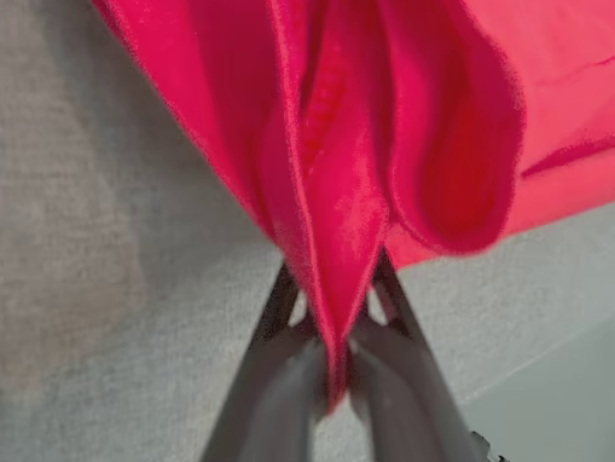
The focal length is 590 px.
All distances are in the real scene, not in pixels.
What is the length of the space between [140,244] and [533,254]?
0.515ft

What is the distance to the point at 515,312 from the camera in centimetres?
22.3

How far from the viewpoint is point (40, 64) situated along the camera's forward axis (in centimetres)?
10.7

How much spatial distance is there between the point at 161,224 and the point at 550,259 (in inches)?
6.63

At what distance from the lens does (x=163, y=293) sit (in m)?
0.133

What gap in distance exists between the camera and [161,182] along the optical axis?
0.128 m

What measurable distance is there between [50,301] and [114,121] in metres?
0.037

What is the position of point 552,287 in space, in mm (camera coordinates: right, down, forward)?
(103, 24, 241)

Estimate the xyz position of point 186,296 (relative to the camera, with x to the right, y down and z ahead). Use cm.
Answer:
(-2.7, 1.5, 13.7)

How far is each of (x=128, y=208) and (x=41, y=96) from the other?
0.090ft

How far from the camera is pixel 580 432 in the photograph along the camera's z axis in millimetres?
1121

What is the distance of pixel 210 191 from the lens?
0.137 m

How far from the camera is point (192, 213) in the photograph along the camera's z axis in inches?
5.30

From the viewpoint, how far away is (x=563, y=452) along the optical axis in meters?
1.073

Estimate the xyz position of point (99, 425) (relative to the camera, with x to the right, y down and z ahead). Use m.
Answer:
(-0.042, 0.040, 0.125)

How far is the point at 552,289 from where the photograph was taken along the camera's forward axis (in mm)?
242
